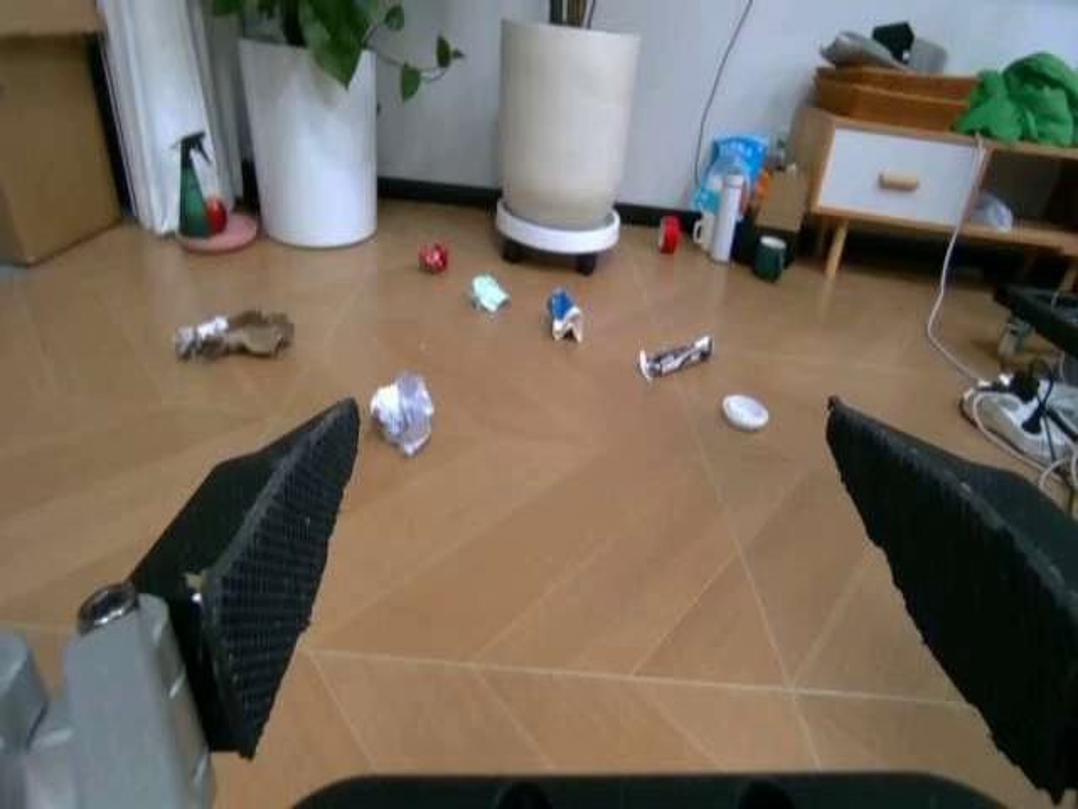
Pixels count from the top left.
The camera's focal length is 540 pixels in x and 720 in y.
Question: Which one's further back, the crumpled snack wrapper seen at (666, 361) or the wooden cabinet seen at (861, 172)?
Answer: wooden cabinet

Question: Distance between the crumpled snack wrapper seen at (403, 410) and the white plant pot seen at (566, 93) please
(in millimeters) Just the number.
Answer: 852

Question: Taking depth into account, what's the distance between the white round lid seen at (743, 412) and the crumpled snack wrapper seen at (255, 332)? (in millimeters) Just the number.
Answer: 1003

